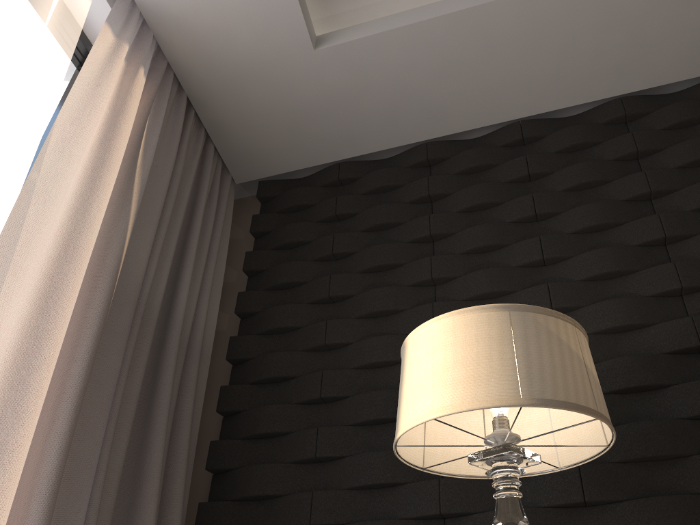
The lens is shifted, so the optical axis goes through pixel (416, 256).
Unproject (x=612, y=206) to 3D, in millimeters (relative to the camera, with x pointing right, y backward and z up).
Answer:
(691, -2112, 177)

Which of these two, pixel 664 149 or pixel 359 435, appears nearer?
pixel 359 435

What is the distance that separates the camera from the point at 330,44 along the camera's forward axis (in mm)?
2194

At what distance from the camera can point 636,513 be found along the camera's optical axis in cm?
156

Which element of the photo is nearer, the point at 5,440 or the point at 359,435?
the point at 5,440

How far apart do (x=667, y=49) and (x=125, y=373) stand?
213cm

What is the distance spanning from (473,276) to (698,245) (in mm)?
741

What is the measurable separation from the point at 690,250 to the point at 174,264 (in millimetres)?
1797

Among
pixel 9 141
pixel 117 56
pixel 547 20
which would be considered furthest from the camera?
pixel 547 20

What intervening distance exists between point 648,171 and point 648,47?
0.47 m

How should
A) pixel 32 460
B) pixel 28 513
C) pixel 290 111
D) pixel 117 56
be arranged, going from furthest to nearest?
pixel 290 111 > pixel 117 56 > pixel 32 460 > pixel 28 513

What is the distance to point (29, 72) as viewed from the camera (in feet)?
5.21

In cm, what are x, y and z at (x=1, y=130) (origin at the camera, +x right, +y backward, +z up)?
(-98, -142, 30)

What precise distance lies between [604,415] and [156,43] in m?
2.01

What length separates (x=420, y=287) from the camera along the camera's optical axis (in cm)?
219

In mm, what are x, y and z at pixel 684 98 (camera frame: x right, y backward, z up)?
(1040, -2327, 610)

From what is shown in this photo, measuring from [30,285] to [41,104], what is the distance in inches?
19.7

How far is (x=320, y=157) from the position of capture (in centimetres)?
264

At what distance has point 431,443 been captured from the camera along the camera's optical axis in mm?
1447

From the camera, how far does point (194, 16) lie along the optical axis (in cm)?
208

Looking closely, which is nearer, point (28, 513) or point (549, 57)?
point (28, 513)

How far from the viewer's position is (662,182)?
2.10 m

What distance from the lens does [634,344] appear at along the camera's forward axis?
1.84m
